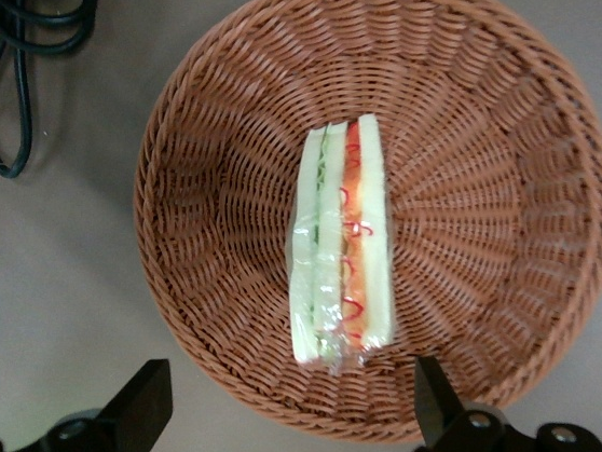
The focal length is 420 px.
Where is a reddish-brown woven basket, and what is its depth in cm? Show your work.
Pixel: (498, 161)
Opposite edges: (151, 287), (595, 119)
Span in pixels = sqrt((595 - 151)^2 + (287 - 119)^2) = 475 px
Physical span: about 28.7 cm
Depth = focal length * physical span / span in pixels = 420 * 28.7 / 475 = 25.4 cm
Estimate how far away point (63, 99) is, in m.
0.319
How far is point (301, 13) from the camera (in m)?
0.245
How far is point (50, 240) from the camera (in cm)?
34.1
